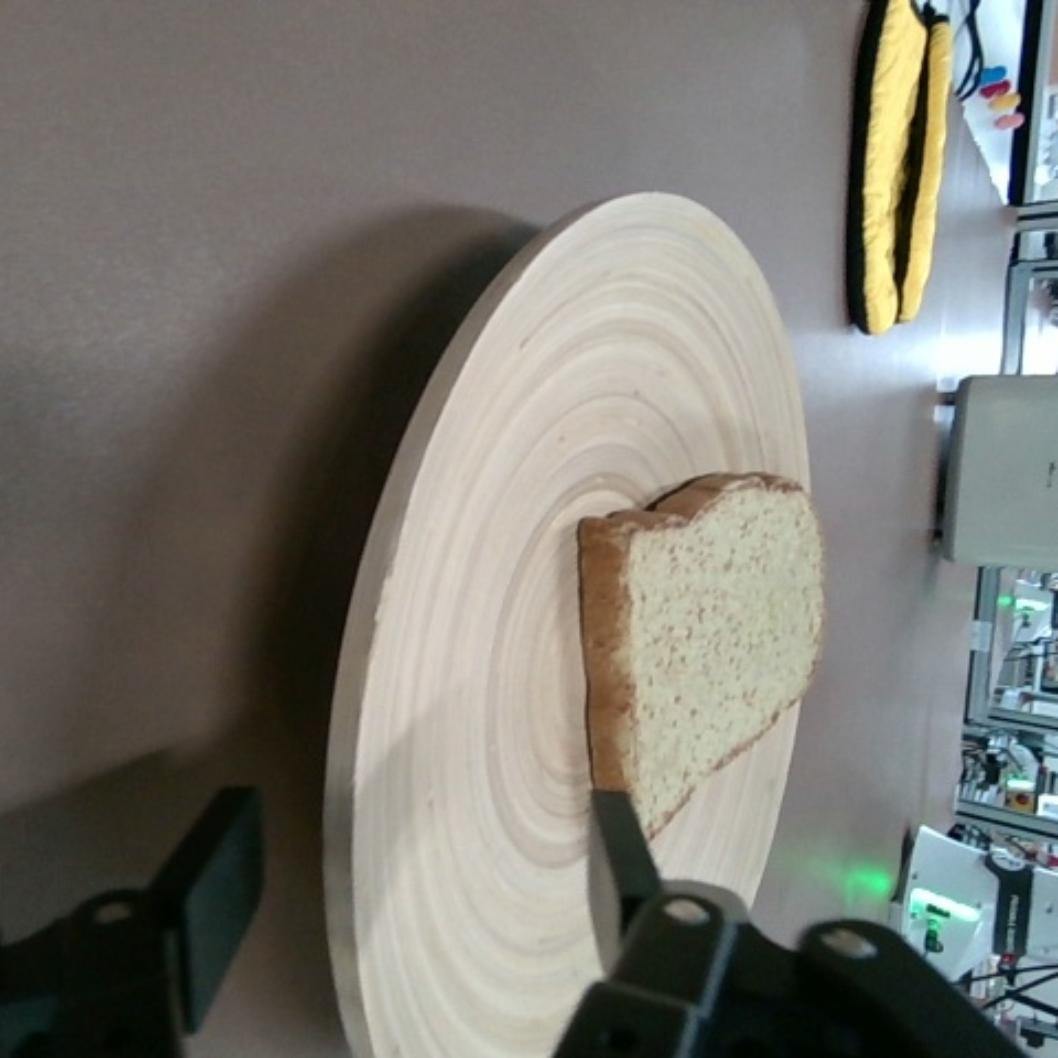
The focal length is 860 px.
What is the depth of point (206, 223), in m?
0.172
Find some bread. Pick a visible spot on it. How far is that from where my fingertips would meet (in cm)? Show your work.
Where the fingertips would meet: at (422, 861), depth ≈ 16.4 cm
Bread: at (702, 585), depth ≈ 31.6 cm
Ahead = object depth − fingertip depth = 31.6 − 16.4 = 15.2 cm
Right of the fingertips ≈ 9.4 cm
Down from the fingertips ≈ -4.5 cm
Total distance = √(ahead² + right² + down²) = √(15.2² + 9.4² + (-4.5)²) = 18.4 cm
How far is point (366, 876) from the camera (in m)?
0.174
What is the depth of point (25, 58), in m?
0.141
